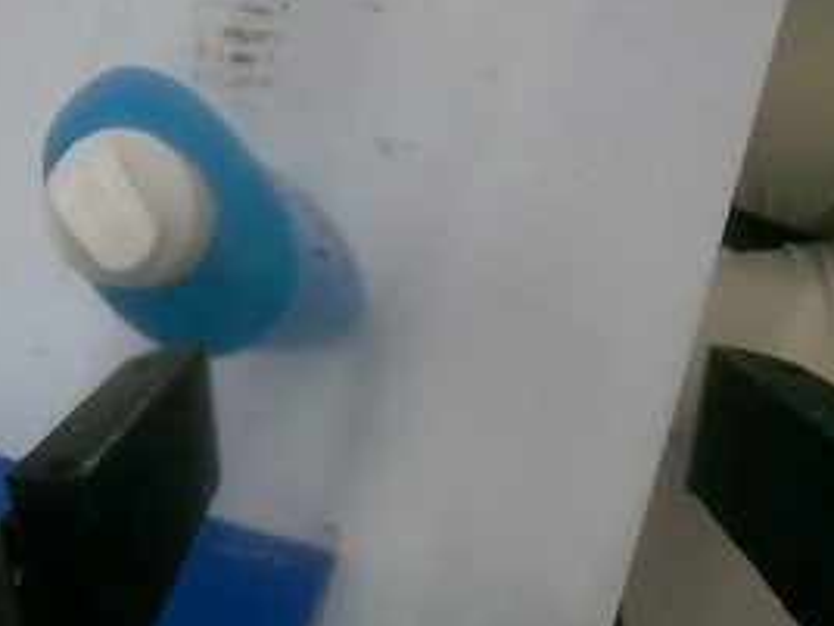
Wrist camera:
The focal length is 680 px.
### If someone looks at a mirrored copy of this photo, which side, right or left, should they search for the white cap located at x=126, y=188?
right

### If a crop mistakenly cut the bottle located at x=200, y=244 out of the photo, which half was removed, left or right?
left

